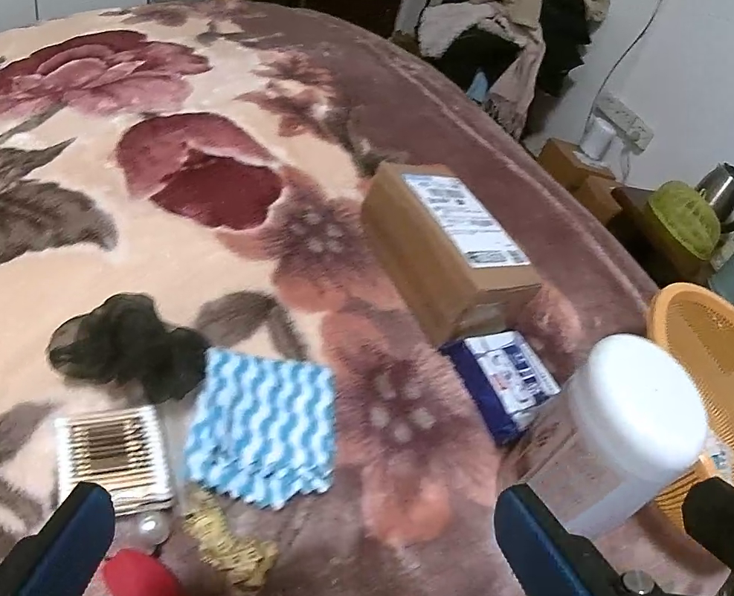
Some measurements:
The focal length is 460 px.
The spot at pixel (92, 440) has a depth from the camera of 0.238 m.
Out of the spot at pixel (578, 56) and the floral blanket @ (14, 220), the one further from the camera is the spot at pixel (578, 56).
Of the cardboard box @ (449, 250) and the spot at pixel (601, 249), nearest the camera position is the cardboard box @ (449, 250).
The z-distance from the camera to the spot at pixel (161, 179) is 0.434 m.
The photo places the spot at pixel (454, 407) at a depth of 0.351 m.
Of the spot at pixel (319, 406) and the spot at pixel (590, 160), the shallower in depth is the spot at pixel (319, 406).
